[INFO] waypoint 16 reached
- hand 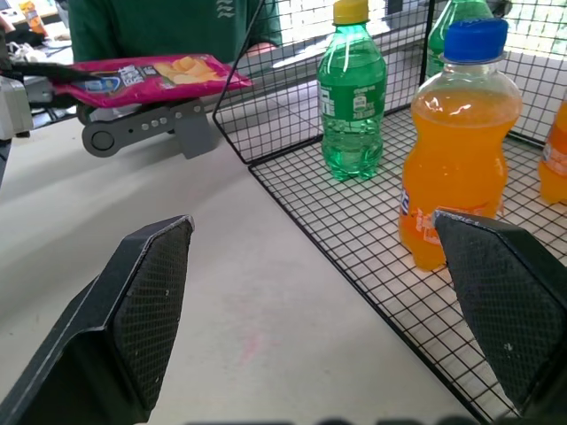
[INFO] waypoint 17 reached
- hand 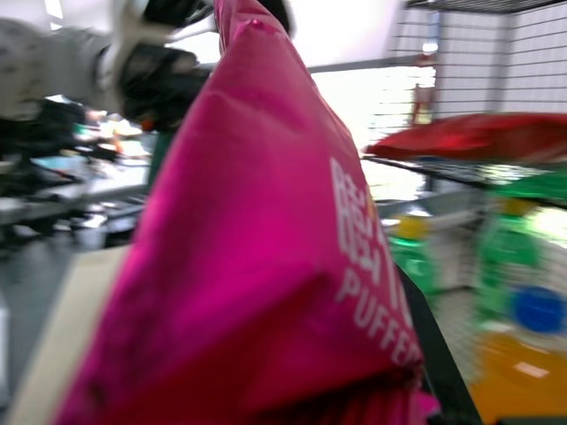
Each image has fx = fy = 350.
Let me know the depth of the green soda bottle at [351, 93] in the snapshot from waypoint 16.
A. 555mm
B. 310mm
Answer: B
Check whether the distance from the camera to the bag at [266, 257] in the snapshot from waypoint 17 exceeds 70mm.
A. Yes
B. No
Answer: B
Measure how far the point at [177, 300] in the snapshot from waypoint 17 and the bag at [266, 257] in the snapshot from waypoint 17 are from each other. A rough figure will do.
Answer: 12mm
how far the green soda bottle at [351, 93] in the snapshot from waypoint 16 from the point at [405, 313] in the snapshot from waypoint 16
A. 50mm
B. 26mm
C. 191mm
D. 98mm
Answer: C
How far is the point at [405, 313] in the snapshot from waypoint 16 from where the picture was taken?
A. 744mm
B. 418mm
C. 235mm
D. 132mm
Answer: C
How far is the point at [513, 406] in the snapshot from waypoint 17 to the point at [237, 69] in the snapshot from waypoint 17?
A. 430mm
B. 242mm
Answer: B
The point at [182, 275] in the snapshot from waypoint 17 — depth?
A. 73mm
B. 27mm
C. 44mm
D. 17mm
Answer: C
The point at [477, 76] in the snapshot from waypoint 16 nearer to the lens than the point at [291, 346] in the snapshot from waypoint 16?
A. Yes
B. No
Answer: A
